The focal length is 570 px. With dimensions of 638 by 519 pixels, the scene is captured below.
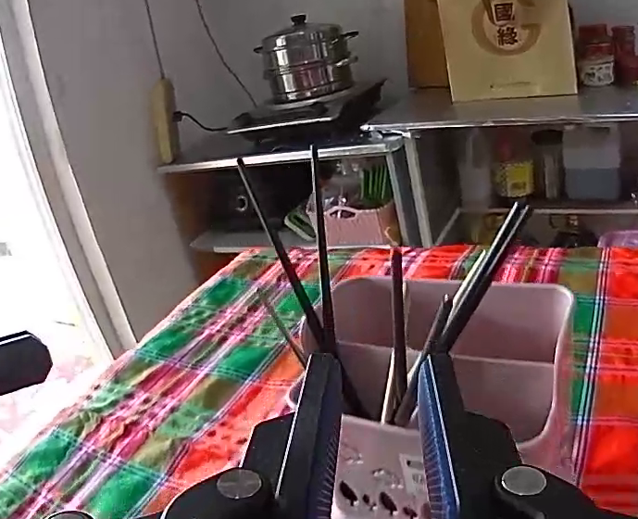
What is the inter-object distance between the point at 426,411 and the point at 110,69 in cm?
152.0

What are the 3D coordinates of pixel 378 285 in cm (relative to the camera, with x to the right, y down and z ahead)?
(3.8, 1.7, 36.2)

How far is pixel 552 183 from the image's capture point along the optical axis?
1464 mm

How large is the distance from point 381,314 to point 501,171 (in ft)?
4.093

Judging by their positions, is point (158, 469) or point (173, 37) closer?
point (158, 469)

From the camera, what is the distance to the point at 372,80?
154.3 centimetres

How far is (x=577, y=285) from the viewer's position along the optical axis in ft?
1.720

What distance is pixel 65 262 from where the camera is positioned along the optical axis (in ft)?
4.837

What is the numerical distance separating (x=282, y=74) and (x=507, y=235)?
1.310 meters

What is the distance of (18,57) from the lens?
1.248 meters

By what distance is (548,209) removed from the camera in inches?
57.41

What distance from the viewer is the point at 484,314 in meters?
0.325

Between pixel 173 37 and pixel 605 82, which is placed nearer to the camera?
pixel 605 82

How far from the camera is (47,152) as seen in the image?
1359 mm

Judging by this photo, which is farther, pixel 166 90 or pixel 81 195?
pixel 166 90

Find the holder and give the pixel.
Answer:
(509, 360)

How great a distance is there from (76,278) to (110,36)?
2.174ft

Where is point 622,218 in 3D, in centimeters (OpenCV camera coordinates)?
(82.5, -10.6, 139.6)
